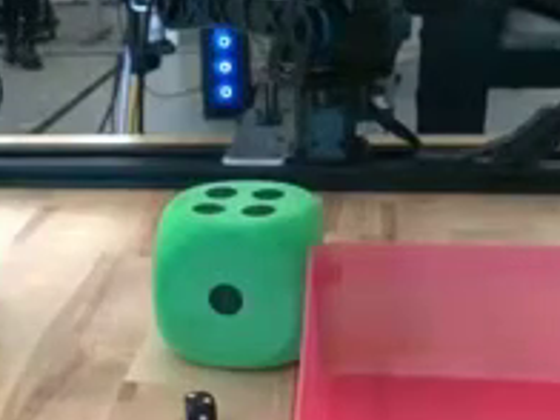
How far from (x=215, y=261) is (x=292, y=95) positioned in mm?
335

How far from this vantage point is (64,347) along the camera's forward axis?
0.50 meters

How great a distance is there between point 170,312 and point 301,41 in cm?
31.2

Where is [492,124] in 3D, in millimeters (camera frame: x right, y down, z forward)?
(228, -91, 1092)

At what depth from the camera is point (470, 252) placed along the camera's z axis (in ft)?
1.49

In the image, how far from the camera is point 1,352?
488 millimetres

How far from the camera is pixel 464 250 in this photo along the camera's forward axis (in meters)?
0.45

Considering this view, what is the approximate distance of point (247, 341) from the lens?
1.531 ft

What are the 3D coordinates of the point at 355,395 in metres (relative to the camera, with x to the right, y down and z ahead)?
(0.035, 0.090, 0.451)

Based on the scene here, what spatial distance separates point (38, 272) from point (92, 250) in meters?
0.05

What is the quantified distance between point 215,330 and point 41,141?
1.490ft

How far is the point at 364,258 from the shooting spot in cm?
45.7

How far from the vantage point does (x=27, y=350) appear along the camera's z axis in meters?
0.49

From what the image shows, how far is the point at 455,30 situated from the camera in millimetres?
1062

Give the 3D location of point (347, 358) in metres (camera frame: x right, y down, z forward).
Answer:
(0.032, 0.075, 0.472)

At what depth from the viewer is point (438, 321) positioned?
18.23 inches
